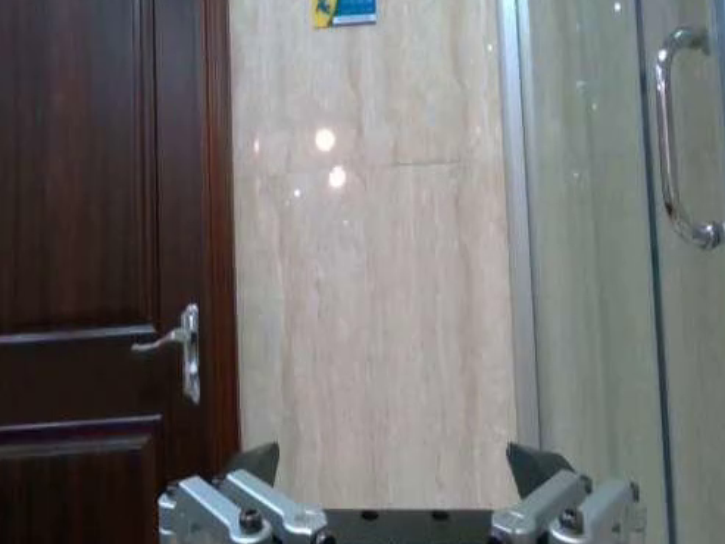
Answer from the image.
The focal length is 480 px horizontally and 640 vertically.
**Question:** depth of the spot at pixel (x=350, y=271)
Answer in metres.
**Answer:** 0.879 metres

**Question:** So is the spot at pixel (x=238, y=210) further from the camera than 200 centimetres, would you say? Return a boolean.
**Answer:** false

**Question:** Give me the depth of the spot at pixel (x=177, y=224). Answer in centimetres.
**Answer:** 98.6 centimetres

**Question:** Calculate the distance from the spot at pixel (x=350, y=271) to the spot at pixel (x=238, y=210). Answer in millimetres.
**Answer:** 223 millimetres

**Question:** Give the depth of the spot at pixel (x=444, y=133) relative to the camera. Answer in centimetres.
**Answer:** 89.8 centimetres

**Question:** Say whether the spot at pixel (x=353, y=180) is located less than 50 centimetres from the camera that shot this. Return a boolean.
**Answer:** false

